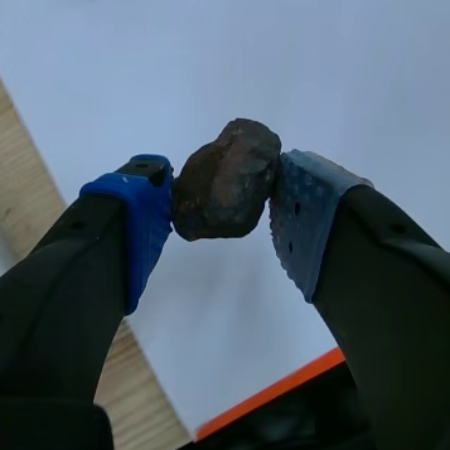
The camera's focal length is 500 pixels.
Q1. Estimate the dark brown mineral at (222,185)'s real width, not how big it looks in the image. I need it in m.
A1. 0.024 metres

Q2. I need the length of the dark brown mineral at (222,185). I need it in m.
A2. 0.036 metres

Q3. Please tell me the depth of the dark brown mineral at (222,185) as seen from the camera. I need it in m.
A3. 0.127 metres

